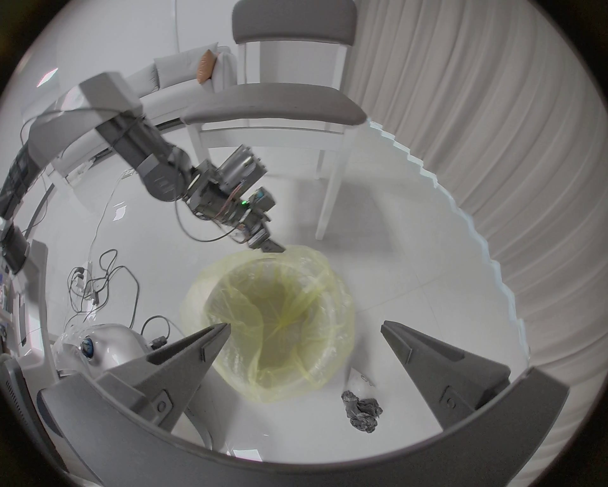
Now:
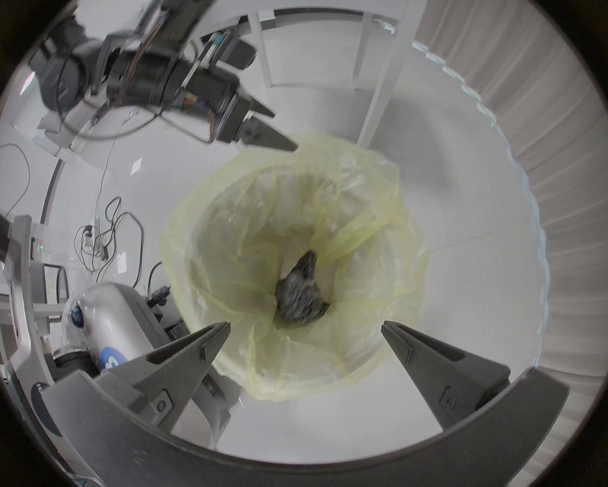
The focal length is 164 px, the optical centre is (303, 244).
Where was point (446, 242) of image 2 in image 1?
[394, 294]
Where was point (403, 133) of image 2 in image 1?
[355, 213]
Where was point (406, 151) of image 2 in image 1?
[357, 228]
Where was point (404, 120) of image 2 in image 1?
[357, 201]
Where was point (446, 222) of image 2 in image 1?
[393, 279]
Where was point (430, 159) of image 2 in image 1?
[377, 231]
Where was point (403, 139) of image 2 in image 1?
[355, 219]
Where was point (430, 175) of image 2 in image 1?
[377, 244]
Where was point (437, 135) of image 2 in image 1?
[383, 210]
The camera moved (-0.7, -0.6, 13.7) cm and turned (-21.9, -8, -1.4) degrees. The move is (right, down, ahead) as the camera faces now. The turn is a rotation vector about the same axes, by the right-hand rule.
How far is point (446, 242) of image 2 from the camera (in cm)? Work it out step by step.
Match in image 1: (394, 294)
Lens distortion: too large to triangulate
Depth by eye: about 37.3 cm
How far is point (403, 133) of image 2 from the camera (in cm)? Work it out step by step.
Match in image 1: (355, 213)
Lens distortion: too large to triangulate
Depth by eye: about 43.3 cm
